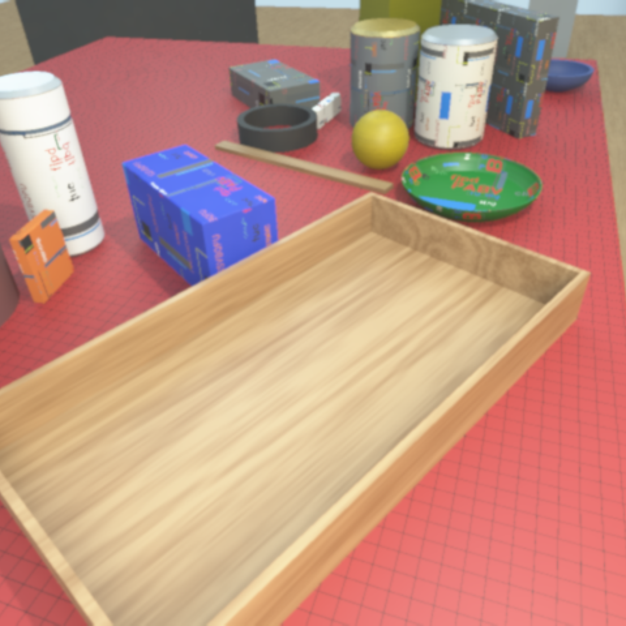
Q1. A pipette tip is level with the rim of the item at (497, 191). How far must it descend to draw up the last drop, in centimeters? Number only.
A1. 1.4

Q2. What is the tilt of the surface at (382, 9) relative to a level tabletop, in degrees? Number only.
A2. 90

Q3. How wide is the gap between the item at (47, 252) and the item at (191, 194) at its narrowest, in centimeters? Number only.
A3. 6.2

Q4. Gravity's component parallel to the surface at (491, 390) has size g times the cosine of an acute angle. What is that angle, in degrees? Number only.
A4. 0

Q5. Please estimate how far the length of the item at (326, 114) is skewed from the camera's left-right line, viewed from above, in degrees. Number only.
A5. 65

